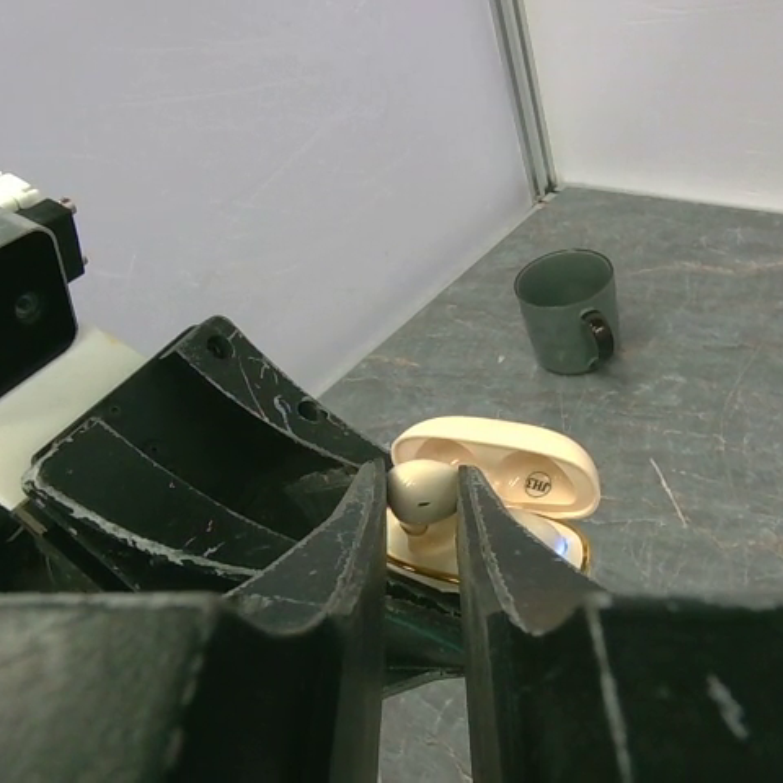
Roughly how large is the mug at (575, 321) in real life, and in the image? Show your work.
Real span ≈ 11.7 cm
Opposite edges: (555, 251), (590, 369)
Apparent span = √((590 - 555)² + (369 - 251)²) = 123 px
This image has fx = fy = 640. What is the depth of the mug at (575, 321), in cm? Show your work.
Depth = focal length · real span / apparent span = 640 · 11.7 / 123 = 60.9 cm
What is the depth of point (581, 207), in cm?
83.1
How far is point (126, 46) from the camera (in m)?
0.537
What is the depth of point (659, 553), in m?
0.453
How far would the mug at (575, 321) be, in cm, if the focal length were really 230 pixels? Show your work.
Depth = focal length · real span / apparent span = 230 · 11.7 / 123 = 21.9 cm
